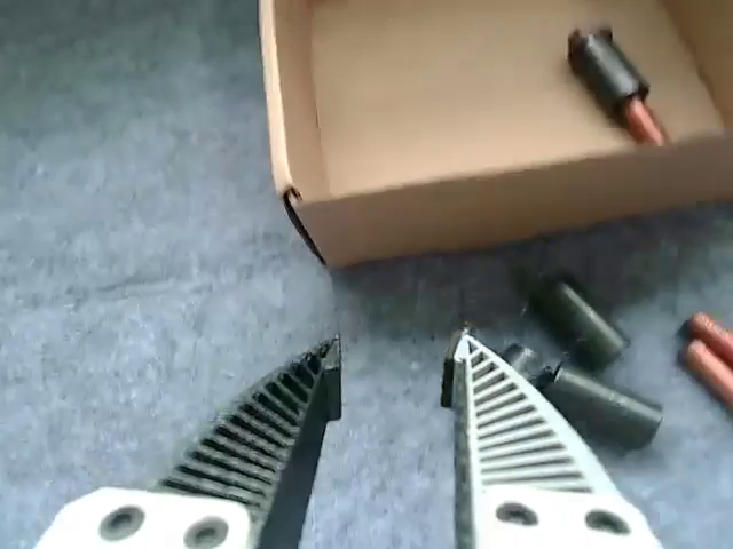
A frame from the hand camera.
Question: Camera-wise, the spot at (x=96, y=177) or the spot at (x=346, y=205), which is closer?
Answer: The spot at (x=346, y=205) is in front.

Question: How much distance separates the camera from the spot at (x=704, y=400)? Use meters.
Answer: Approximately 0.17m.

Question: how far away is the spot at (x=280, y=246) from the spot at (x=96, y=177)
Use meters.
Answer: Around 0.10m, point to point.

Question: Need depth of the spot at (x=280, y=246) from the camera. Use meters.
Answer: The spot at (x=280, y=246) sits about 0.21m away.

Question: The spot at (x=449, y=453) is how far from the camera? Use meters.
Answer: Its depth is about 0.18m.

